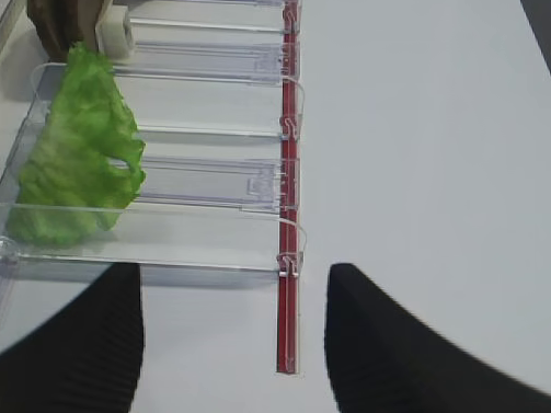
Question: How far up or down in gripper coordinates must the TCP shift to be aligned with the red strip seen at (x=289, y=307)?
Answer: down: 0.108 m

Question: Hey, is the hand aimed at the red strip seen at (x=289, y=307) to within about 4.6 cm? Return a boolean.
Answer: false

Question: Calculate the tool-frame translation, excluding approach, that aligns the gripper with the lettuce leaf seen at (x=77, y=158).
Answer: left: 0.086 m; down: 0.028 m

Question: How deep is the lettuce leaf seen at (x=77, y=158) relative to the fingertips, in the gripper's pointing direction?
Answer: approximately 0.172 m

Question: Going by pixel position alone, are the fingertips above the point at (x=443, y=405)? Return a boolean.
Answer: true

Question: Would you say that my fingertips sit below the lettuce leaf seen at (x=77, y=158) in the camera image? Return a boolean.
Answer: true

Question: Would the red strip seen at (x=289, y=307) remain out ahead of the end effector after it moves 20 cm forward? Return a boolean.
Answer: false

